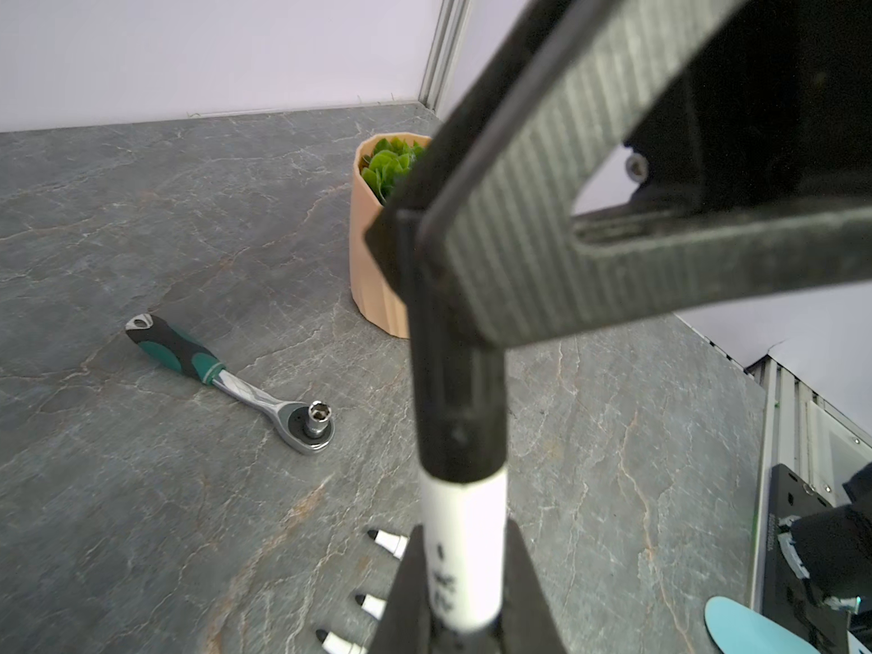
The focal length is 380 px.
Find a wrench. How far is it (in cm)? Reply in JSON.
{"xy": [301, 421], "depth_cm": 25.4}
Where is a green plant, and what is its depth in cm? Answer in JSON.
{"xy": [388, 164], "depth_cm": 27.6}
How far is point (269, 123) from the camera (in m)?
0.480
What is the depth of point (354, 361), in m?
0.317
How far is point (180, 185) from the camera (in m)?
0.364
